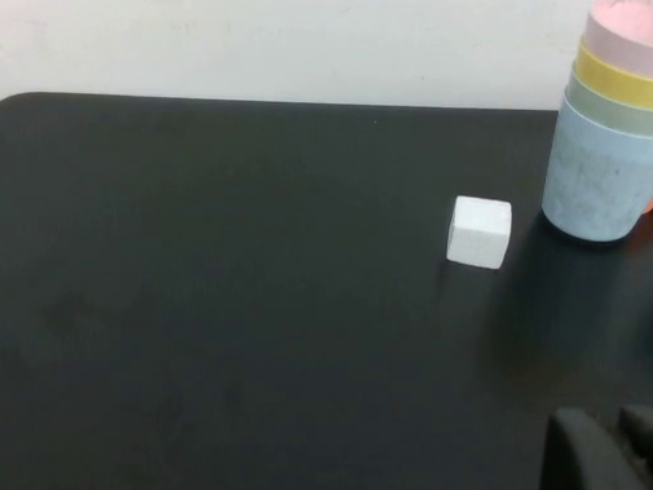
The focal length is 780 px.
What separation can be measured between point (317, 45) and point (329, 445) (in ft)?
1.154

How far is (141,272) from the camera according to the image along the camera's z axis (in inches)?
17.85

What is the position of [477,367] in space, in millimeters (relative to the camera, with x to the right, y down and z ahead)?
(80, 65, 419)

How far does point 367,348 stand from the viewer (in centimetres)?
42.2

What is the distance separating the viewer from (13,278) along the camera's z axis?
438mm

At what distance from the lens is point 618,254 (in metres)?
0.515

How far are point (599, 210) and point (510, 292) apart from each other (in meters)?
0.085

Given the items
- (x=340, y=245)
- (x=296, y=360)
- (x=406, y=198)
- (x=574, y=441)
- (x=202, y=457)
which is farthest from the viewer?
(x=406, y=198)

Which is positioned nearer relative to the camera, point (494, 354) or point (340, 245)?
point (494, 354)

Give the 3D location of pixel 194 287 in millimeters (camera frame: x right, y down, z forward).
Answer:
(-75, 24, 447)

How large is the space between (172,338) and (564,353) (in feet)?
0.698

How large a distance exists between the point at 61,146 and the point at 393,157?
0.238m

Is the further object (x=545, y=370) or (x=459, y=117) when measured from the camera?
(x=459, y=117)

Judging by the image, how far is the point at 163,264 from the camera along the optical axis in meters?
0.461

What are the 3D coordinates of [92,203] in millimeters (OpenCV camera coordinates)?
(-150, -26, 502)

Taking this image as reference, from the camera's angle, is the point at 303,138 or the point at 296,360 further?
the point at 303,138

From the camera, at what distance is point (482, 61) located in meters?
0.642

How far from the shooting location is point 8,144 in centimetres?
54.8

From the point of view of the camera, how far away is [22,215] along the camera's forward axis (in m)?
0.485

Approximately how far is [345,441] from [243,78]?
349mm

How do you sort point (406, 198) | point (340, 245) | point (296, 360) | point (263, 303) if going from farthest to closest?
point (406, 198), point (340, 245), point (263, 303), point (296, 360)

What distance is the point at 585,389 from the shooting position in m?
0.413

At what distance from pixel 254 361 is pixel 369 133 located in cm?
26.2
